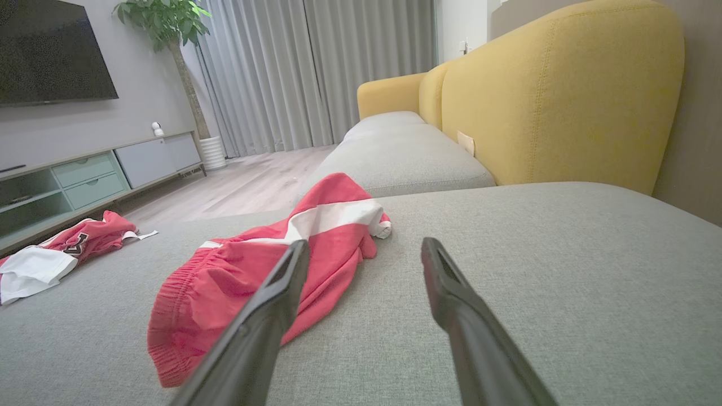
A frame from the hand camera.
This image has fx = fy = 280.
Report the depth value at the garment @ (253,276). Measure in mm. 229 millimetres
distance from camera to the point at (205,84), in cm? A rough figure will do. 375 centimetres
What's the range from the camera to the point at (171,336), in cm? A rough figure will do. 20 centimetres
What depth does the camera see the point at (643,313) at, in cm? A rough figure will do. 21 centimetres
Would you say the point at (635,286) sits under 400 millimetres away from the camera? Yes
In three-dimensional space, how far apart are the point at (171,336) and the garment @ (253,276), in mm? 69 millimetres
